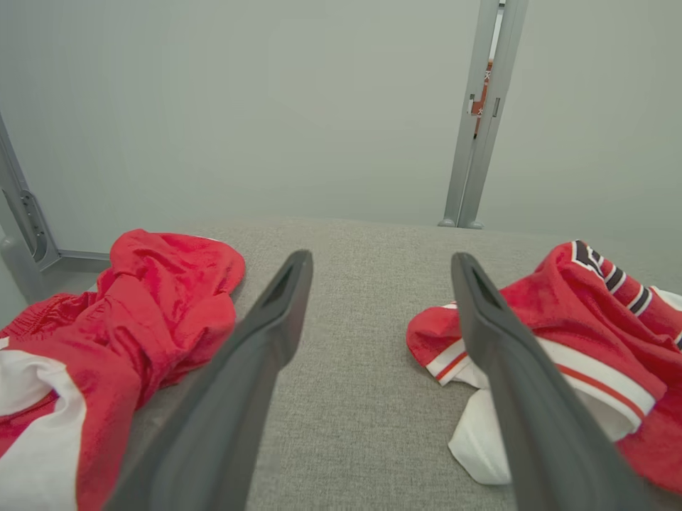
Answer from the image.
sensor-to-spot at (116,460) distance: 0.179 m
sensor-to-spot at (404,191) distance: 0.736 m
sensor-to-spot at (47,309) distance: 0.279 m
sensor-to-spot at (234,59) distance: 0.643 m
